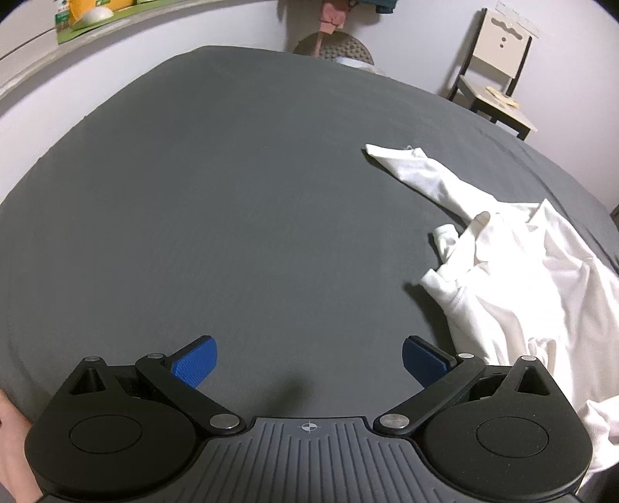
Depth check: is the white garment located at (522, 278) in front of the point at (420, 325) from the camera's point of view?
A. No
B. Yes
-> A. No
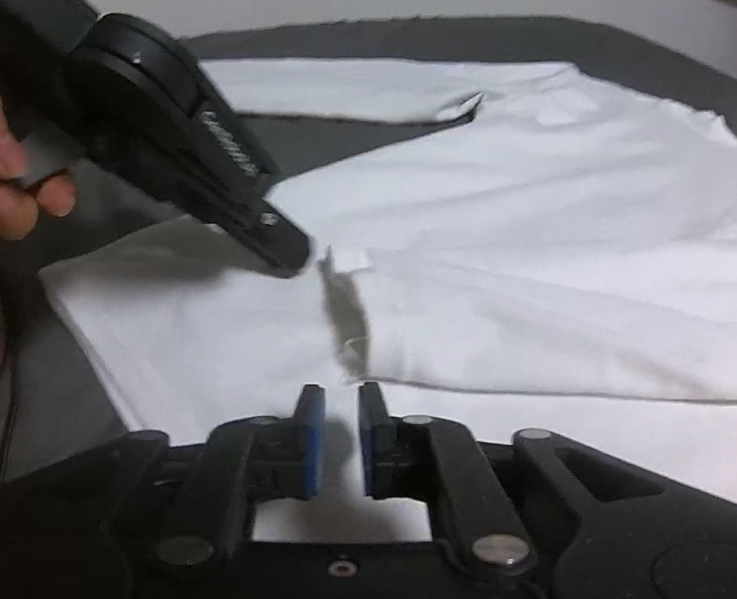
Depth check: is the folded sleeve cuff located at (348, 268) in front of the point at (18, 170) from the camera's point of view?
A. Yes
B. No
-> B. No
